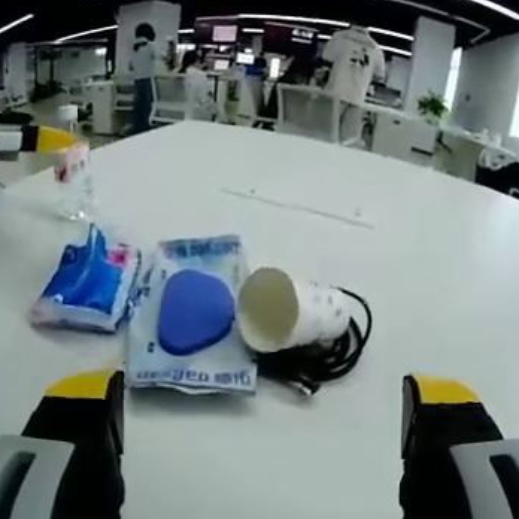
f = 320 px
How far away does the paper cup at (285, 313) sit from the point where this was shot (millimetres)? 229 millimetres
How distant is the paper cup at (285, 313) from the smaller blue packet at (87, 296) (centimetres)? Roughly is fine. 20 centimetres
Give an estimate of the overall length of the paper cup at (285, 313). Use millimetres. 97 millimetres
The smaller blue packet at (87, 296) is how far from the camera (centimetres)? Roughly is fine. 28 centimetres
